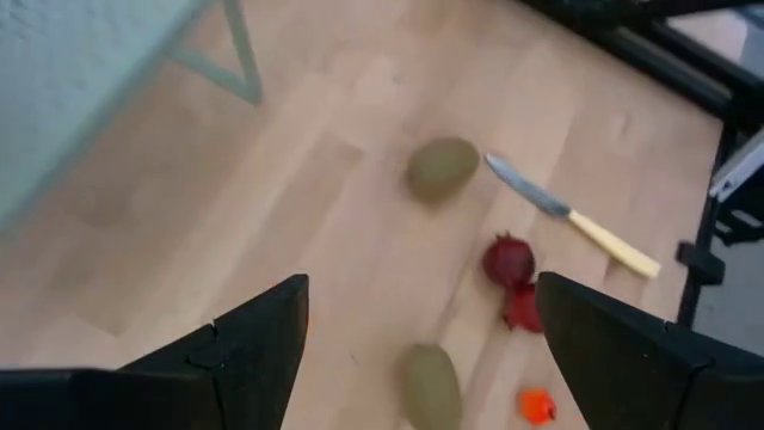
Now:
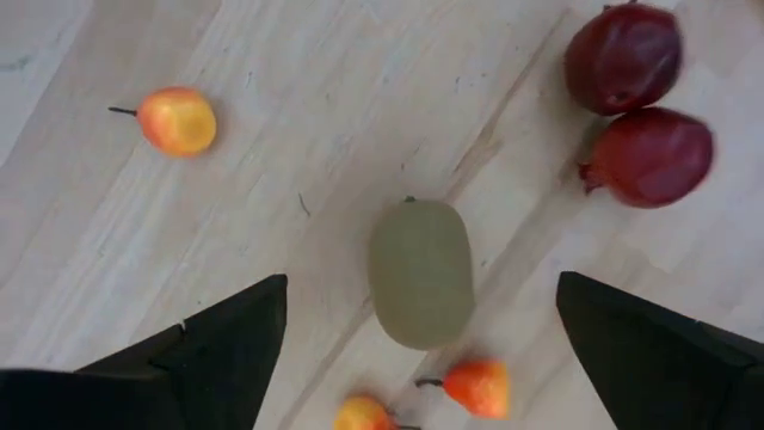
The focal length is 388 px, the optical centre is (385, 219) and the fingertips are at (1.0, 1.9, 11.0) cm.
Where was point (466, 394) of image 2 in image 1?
out of view
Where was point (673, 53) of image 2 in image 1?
[530, 258]
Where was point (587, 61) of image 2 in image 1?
[493, 264]
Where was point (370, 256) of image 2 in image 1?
[399, 382]
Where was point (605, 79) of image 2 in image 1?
[503, 272]
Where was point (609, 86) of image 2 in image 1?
[506, 275]
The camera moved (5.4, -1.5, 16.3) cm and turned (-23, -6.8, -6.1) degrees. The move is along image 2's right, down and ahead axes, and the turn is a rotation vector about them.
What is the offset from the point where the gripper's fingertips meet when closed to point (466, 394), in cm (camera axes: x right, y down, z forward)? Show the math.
In image 1: out of view, so can't triangulate
Depth ≈ 19.2 cm
Right of the camera = (x − centre x) × depth ÷ focal length = (466 − 385) × 19.2 ÷ 388 = 4.0 cm
Down from the camera = (y − centre y) × depth ÷ focal length = (394 − 219) × 19.2 ÷ 388 = 8.7 cm
From the fingertips = (right, down, depth) − fingertips = (4.0, 8.7, 19.2) − (1.0, 1.9, 11.0) = (3.0, 6.8, 8.2) cm
Between the fingers? no
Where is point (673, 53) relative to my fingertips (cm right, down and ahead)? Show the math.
In image 1: (530, 258)
Lens distortion: small
With the camera's turn undone = (530, 258) rotated by (23, 6.8, 6.1) degrees = (595, 116)
Shift in x = 595 − 673 = -78 px
Pixels from centre = 595 − 385 = 210 px
Depth = (focal length × move right − pixels from centre × move ahead) ÷ shift = (388 × 5.4 − 210 × 16.3) ÷ (-78) = (2095.2 − 3423) ÷ (-78) = -1327.8 ÷ (-78) = 17.0 cm
Right of the camera ≈ 12.9 cm
Down from the camera ≈ -7.3 cm
From the fingertips = (right, down, depth) − fingertips = (12.9, -7.3, 17.0) − (1.0, 1.9, 11.0) = (11.9, -9.2, 6.0) cm
Between the fingers? no
